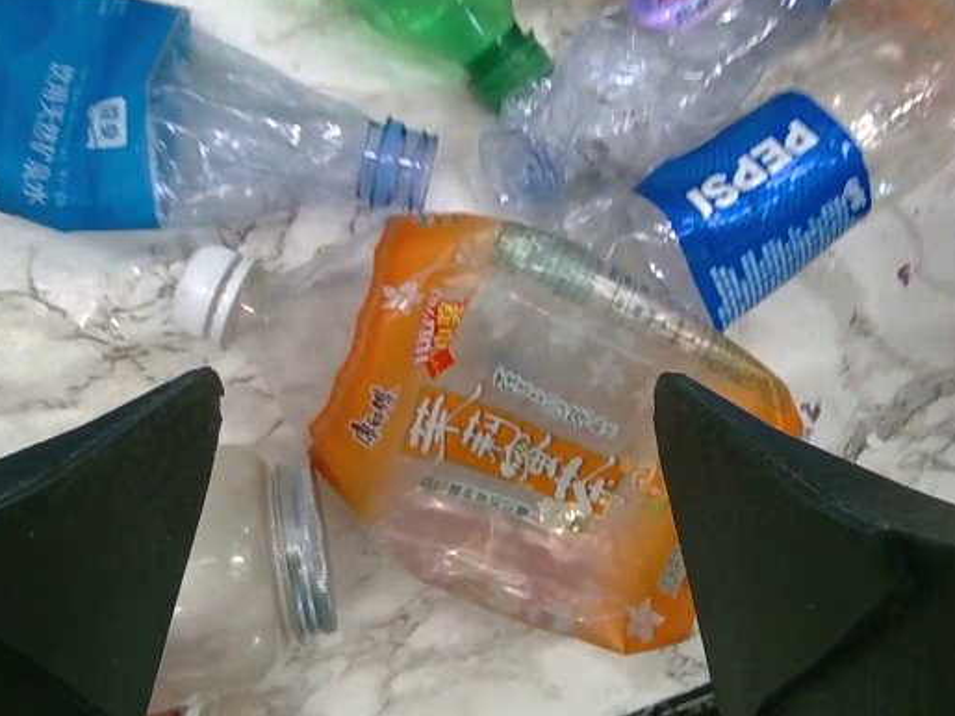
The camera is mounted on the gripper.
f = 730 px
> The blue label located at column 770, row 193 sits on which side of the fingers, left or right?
Right.
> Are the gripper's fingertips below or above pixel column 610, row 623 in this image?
Above.
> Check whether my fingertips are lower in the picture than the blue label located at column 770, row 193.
Yes.
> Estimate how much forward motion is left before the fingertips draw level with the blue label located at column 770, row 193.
Roughly 11.3 centimeters.
